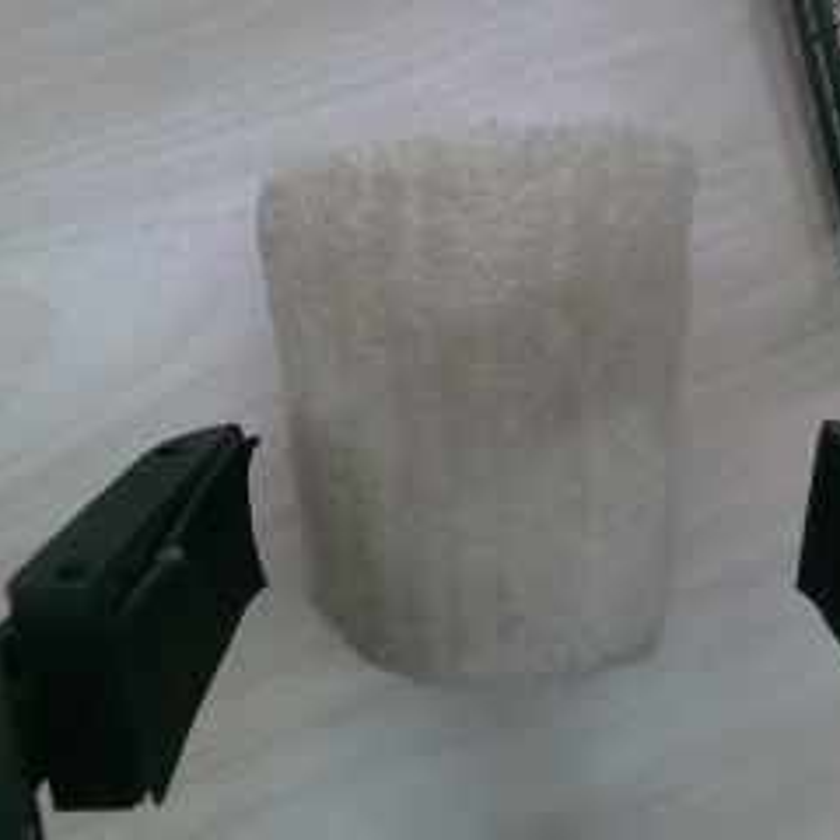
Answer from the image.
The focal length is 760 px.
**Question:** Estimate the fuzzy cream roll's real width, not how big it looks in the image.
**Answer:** roughly 5.6 cm

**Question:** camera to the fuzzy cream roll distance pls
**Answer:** roughly 9.0 cm

